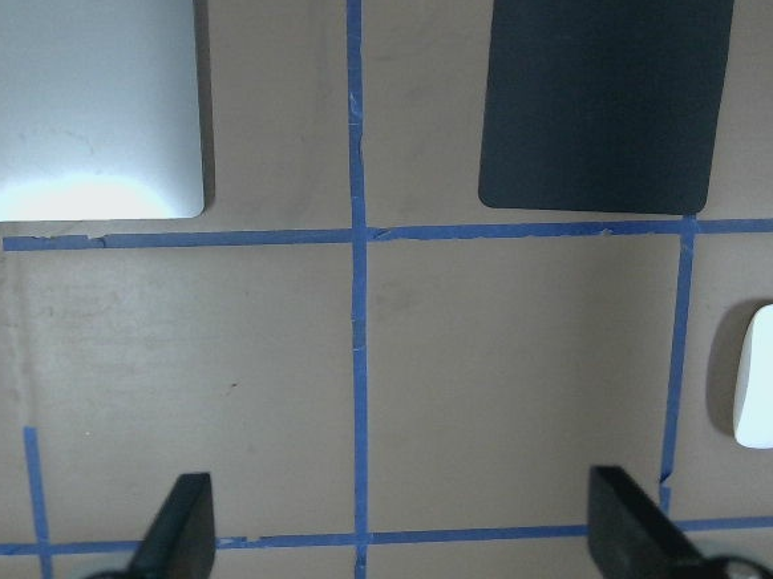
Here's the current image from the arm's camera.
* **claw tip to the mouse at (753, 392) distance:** 42.5 centimeters
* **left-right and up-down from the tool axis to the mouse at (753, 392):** 29.2 centimeters right and 7.6 centimeters down
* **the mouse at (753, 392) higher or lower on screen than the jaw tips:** higher
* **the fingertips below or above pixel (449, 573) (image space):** above
